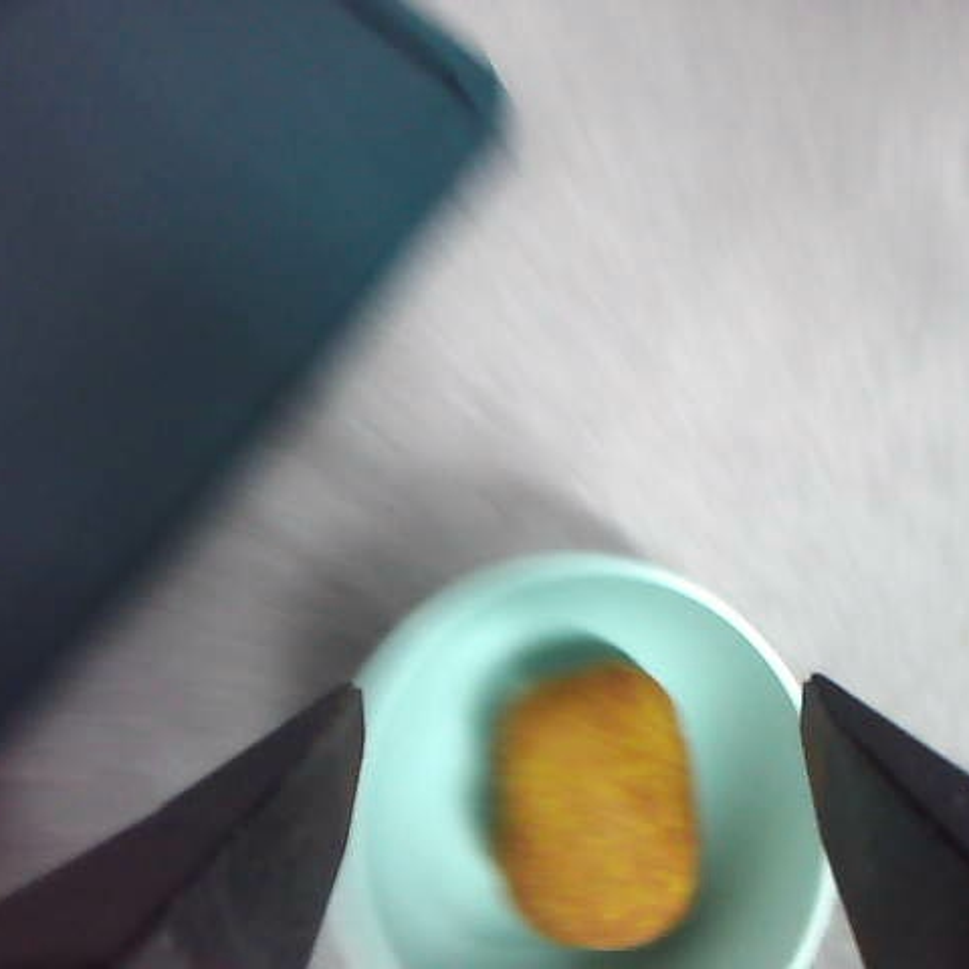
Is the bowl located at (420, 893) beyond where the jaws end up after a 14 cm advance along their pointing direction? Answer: No.
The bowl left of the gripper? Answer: Yes.
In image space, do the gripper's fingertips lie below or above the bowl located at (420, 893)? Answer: Above.
